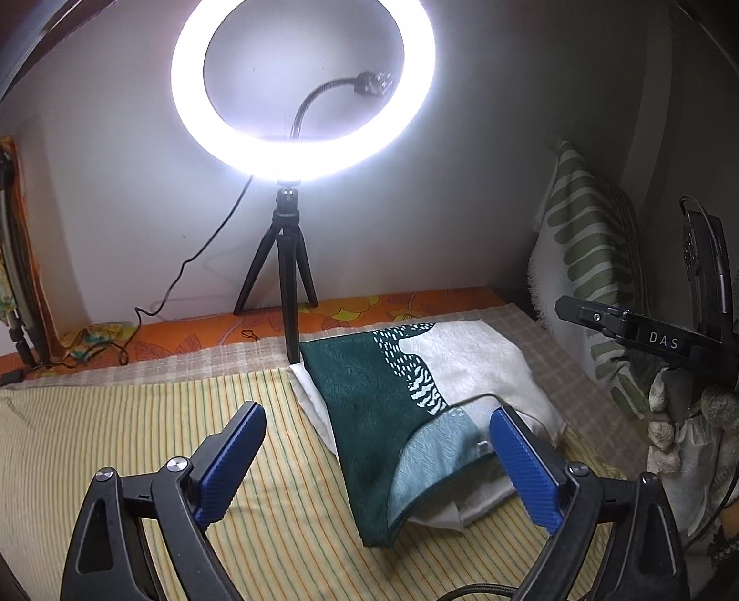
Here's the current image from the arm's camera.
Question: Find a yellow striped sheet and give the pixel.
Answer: (133, 419)

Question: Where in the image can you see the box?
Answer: not in the image

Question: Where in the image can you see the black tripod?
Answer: (287, 295)

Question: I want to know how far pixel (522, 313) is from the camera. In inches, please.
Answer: 22.0

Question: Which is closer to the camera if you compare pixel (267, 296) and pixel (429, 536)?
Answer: pixel (429, 536)

